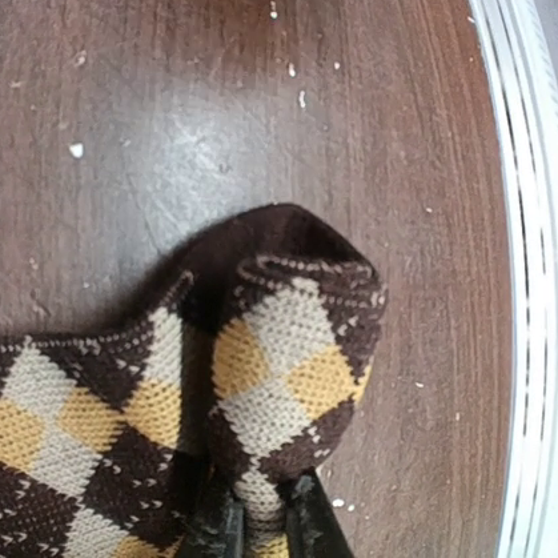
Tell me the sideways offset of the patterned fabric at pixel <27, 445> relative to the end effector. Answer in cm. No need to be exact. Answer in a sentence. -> The horizontal offset in the image from the tool tip to the patterned fabric at pixel <27, 445> is 4 cm to the left.
